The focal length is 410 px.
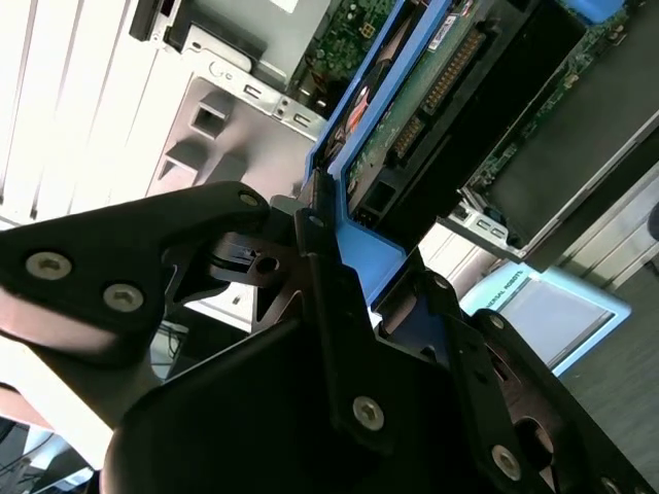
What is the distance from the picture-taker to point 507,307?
0.541 m

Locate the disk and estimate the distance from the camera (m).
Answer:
(363,245), 0.132 m

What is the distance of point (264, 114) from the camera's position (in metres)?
0.443

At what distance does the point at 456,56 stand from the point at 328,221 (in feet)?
0.196

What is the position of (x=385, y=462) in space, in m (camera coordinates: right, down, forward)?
(0.009, 0.034, 0.064)

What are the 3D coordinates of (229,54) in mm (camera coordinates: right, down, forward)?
(-64, -124, 263)

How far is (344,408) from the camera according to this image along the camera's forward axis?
6.4 centimetres

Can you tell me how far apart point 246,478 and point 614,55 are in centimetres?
47.4

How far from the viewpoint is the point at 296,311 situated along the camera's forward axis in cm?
9.2

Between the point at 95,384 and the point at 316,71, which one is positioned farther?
the point at 316,71

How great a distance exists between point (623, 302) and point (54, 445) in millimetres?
2271

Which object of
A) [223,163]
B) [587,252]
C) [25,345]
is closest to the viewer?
[25,345]

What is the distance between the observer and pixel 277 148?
46.1cm

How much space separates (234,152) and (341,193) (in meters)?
0.348

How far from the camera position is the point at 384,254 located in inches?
5.26

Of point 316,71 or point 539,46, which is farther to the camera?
point 316,71

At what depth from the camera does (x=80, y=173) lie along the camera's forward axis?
48.3 cm

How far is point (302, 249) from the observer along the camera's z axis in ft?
0.334
